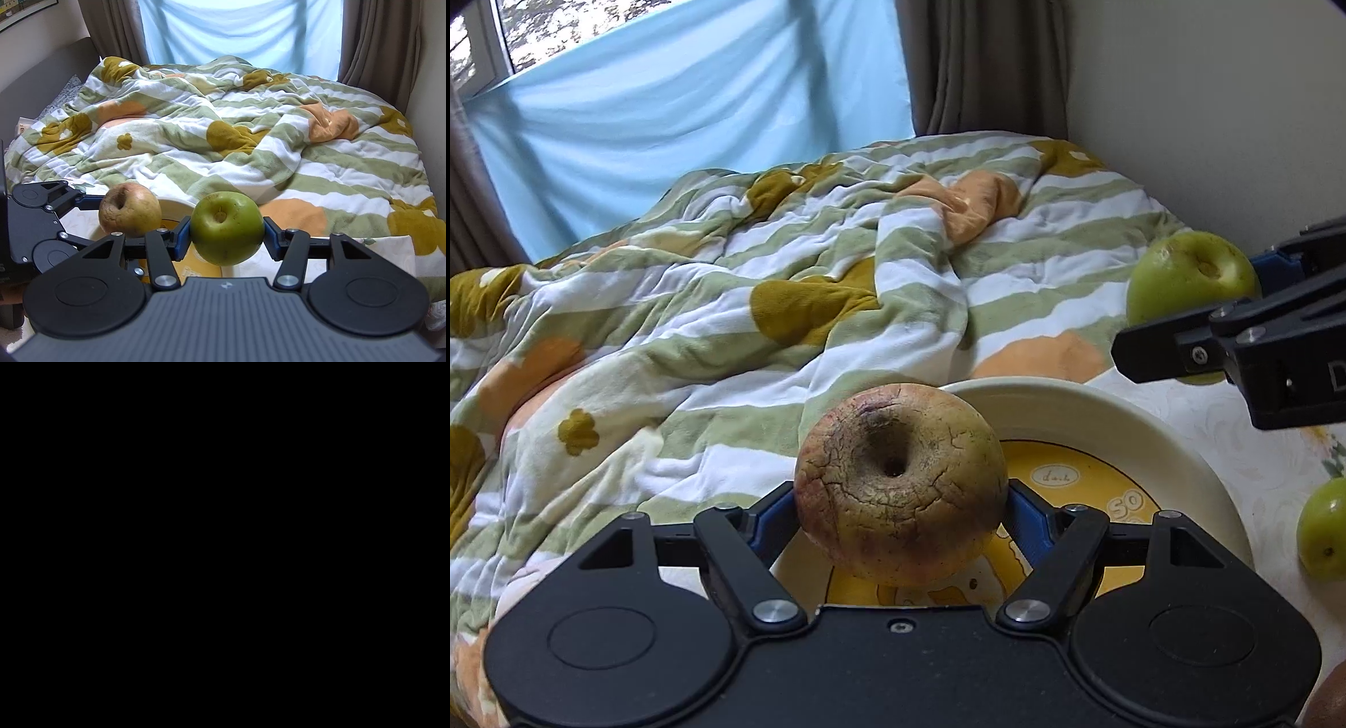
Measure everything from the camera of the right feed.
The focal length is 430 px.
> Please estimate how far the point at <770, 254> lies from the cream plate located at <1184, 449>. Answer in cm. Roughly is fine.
71
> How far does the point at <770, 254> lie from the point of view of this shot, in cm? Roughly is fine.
72
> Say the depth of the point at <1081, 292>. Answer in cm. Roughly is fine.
52
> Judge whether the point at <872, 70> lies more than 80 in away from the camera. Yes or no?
no
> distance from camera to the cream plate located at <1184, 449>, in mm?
155
